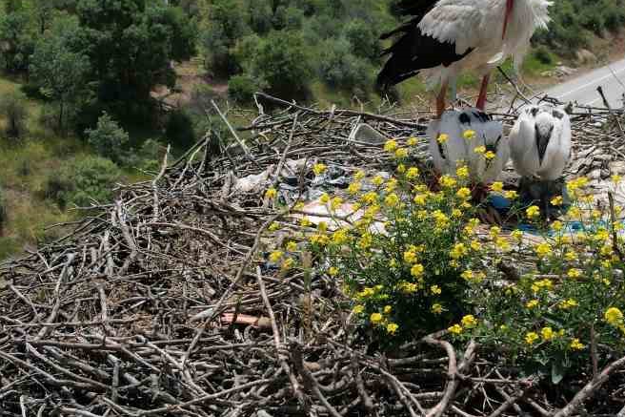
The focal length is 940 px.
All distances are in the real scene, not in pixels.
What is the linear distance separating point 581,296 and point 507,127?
3.17 metres

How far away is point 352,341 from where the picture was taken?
6.24 meters

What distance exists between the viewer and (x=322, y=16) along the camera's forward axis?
135ft

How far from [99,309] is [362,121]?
15.8 ft

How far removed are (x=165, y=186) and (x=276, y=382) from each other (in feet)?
15.6

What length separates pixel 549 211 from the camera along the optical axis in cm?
833

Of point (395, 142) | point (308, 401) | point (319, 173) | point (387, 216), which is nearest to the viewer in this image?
point (308, 401)

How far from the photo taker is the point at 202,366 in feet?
20.1

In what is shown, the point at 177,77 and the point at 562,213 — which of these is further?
the point at 177,77

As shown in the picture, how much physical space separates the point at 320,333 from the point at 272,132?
217 inches

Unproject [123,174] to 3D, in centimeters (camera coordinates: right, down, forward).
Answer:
(-568, -100, 2918)

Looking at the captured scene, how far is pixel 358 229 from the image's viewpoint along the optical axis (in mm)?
6581

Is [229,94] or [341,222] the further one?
[229,94]

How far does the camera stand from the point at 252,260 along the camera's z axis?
7217mm

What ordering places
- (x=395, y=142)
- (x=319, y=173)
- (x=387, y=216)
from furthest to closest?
(x=319, y=173) > (x=395, y=142) > (x=387, y=216)

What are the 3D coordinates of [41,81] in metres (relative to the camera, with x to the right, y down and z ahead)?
(-8.92, -4.15, 32.35)

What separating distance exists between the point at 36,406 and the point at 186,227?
7.78 ft

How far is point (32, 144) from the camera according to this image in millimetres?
30763

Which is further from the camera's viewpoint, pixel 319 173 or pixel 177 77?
pixel 177 77

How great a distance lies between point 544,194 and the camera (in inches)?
333

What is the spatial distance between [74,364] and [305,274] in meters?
1.67

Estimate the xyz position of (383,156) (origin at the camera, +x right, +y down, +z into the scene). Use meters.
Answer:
(0.75, -0.53, 9.91)

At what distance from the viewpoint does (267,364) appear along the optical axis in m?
6.06
